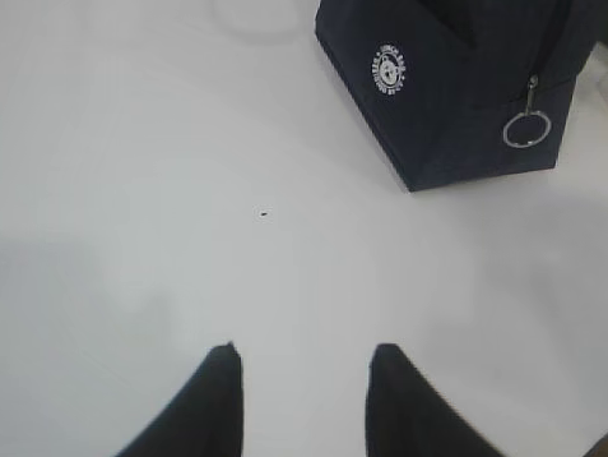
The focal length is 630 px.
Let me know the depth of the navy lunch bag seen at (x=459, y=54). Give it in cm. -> Approximately 37.9 cm
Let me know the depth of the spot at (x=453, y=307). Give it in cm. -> Approximately 40.5 cm
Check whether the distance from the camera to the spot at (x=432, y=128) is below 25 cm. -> No
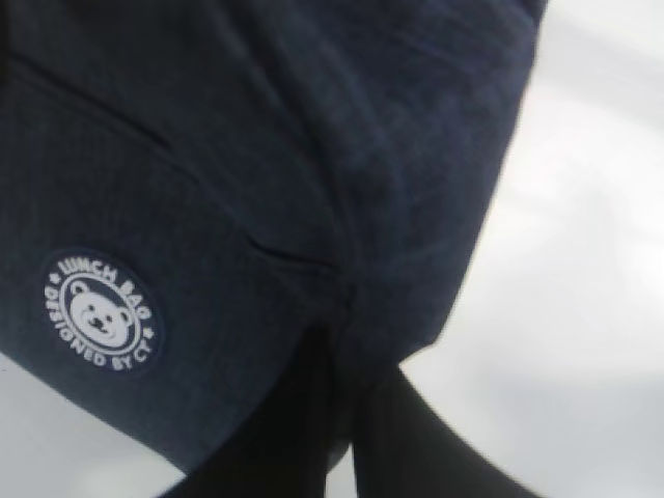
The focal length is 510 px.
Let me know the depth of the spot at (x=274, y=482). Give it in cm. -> Approximately 6.3 cm
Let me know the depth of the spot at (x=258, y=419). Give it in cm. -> Approximately 8.1 cm
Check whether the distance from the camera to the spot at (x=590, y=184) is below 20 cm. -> No
